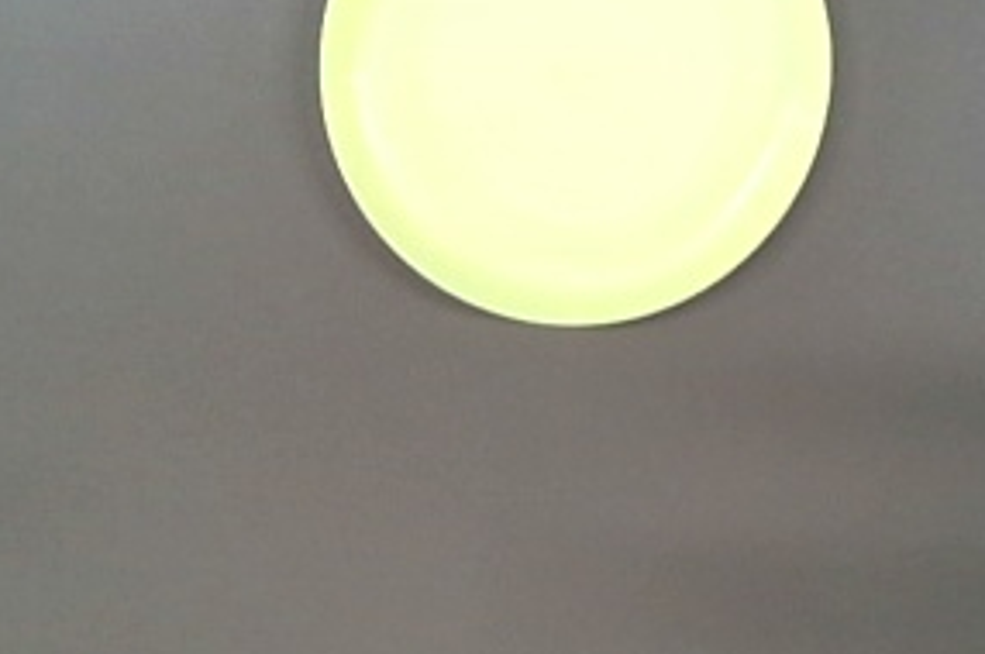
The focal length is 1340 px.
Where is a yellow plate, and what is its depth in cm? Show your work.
Position in the image: (573, 56)
Edges: (322, 65), (828, 65)
Size in the image = 828 − 322 = 506 px
Real size ≈ 18.6 cm
Distance from the camera = focal length × real size ÷ size in the image = 1340 × 18.6 ÷ 506 = 49.3 cm
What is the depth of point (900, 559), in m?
0.531
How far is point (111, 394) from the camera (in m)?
0.525
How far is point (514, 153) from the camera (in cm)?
50.2
